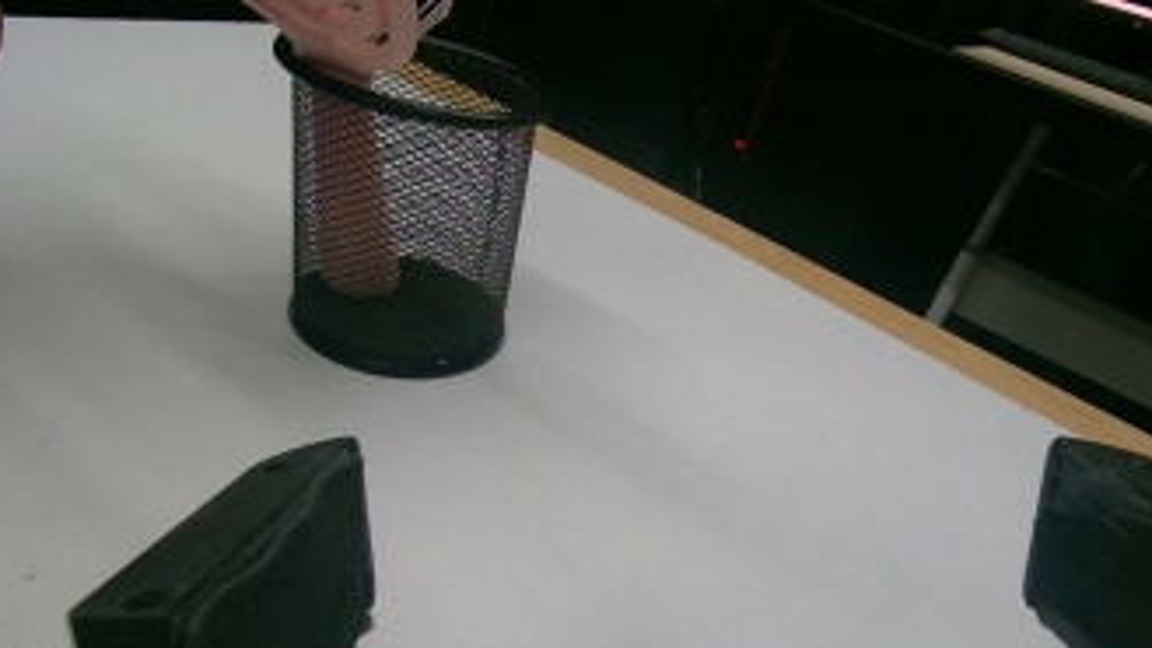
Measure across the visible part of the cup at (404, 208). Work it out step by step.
True span ≈ 7.5 cm
Edge pixels: (295, 208), (519, 208)
Span in the image = 519 - 295 = 224 px
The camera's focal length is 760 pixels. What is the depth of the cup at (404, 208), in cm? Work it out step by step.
Depth = focal length * true span / span in the image = 760 * 7.5 / 224 = 25.4 cm
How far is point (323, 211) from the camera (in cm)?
24.9
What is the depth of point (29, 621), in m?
0.173
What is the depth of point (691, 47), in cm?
159.2
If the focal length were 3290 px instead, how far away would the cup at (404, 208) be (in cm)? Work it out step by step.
Depth = focal length * true span / span in the image = 3290 * 7.5 / 224 = 110.2 cm
